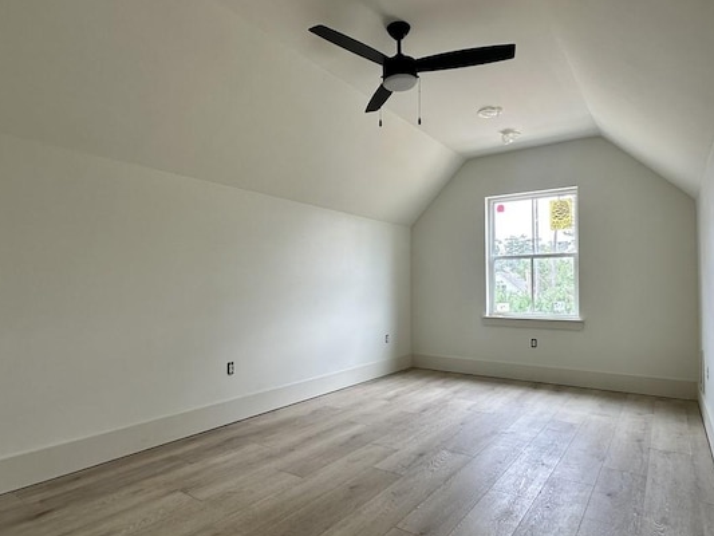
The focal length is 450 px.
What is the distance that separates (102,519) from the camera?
7.57ft

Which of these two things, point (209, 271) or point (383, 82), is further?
point (209, 271)

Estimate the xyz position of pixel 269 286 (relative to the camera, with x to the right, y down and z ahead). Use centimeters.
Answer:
(-85, 18, 434)

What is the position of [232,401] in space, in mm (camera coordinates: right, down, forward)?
(-1102, 1178, 3923)

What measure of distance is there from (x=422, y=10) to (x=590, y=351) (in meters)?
4.17

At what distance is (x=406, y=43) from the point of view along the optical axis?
9.92ft

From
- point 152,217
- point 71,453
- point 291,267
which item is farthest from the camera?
point 291,267

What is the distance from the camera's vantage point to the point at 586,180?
518 cm

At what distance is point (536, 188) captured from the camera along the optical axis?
5471 millimetres

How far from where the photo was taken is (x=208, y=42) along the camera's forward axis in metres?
2.78

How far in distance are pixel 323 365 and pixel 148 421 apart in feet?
6.63

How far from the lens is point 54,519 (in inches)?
91.1

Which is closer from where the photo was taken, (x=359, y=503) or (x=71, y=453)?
(x=359, y=503)

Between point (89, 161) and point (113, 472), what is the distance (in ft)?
6.83

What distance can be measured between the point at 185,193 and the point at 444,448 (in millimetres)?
2831

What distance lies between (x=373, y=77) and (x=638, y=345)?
3.96m

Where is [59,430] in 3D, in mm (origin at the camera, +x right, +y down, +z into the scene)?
(-1920, 1051, 2857)

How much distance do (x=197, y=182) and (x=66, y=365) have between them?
1680 millimetres

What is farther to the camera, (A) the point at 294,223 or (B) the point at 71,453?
(A) the point at 294,223

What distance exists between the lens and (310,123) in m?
3.84

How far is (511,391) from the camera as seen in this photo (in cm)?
489

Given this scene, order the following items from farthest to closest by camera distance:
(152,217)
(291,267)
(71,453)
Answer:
(291,267), (152,217), (71,453)

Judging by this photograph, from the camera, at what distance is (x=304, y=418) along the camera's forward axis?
4.02 metres
